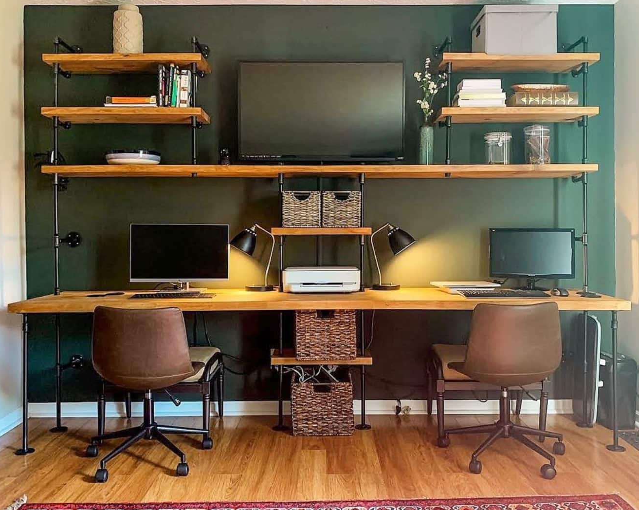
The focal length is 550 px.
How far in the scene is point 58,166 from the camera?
308 centimetres

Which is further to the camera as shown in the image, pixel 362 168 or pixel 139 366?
pixel 362 168

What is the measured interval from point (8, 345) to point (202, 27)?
222 cm

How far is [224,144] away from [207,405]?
5.11ft

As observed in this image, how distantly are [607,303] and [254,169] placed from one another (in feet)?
6.49

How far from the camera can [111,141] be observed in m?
3.40

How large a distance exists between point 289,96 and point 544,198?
169cm

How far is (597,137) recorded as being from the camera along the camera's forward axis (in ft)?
11.2

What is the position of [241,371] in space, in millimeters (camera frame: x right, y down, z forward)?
(-488, 727, 3430)

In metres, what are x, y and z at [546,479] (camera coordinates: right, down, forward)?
(1.03, 1.01, 2.49)

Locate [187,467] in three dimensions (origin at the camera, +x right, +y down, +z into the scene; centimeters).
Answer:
(-61, 98, 254)

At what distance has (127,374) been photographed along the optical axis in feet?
8.34

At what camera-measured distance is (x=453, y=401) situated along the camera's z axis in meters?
3.43

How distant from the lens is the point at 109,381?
8.60ft

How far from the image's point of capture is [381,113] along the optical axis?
127 inches

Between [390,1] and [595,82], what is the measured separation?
137 centimetres

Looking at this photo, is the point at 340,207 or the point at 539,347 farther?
the point at 340,207

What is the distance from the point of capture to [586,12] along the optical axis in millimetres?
3411

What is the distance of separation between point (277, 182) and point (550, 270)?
1.72m

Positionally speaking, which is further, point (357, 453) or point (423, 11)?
point (423, 11)

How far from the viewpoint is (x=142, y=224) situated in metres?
3.21
